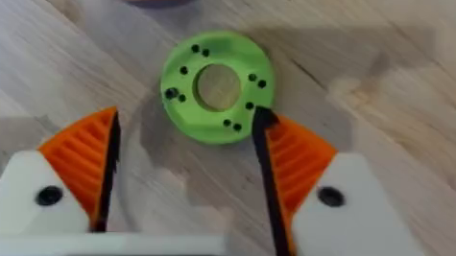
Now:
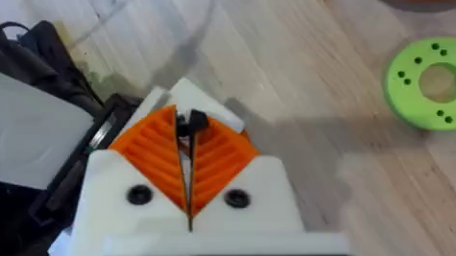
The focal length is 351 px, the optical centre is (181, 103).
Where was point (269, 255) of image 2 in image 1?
on the gripper
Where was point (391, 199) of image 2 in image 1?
[218, 225]
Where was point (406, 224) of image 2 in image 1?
[242, 246]
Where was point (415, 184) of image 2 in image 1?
[236, 201]
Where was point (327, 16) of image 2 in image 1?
[84, 40]
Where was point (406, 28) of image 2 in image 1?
[169, 29]
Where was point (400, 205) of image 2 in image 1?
[230, 228]
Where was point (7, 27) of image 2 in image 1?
out of view
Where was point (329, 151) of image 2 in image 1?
[141, 192]
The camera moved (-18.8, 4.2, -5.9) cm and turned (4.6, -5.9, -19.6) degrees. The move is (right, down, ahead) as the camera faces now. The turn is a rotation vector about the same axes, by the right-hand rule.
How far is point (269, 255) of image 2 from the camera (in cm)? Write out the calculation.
Match in image 1: it moves with the camera, so can't triangulate
Depth ≈ 9.1 cm
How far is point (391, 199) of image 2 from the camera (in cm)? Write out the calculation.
Match in image 1: (218, 225)
Lens distortion: small
Without the rotation = (218, 225) rotated by (-4.6, 5.9, 19.6) degrees = (206, 270)
Parallax in x = 206 - 391 = -185 px
Pixels from centre = 206 - 181 = 25 px
Depth = (focal length · move right - pixels from centre · move ahead) / parallax = (351 · (-18.8) - 25 · (-5.9)) / (-185) = (-6598.8 - (-147.5)) / (-185) = -6451.3 / (-185) = 34.9 cm
